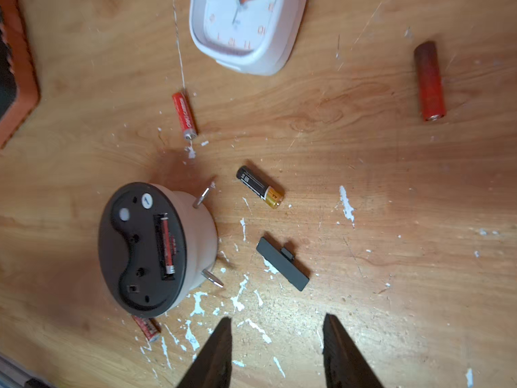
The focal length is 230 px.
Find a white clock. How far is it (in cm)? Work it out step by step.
Position in the image: (244, 33)
Opposite edges: (192, 37), (295, 37)
Span in pixels = 295 - 192 = 103 px
Real span ≈ 9.2 cm
Depth = focal length · real span / span in pixels = 230 · 9.2 / 103 = 20.5 cm
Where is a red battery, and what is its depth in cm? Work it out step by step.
Position in the image: (430, 88)
Opposite edges: (423, 43), (435, 119)
Span in pixels = √((435 - 423)² + (119 - 43)²) = 77 px
Real span ≈ 5.0 cm
Depth = focal length · real span / span in pixels = 230 · 5.0 / 77 = 14.9 cm
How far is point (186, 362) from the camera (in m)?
0.266
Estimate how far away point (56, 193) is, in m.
0.371
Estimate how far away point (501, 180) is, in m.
0.150
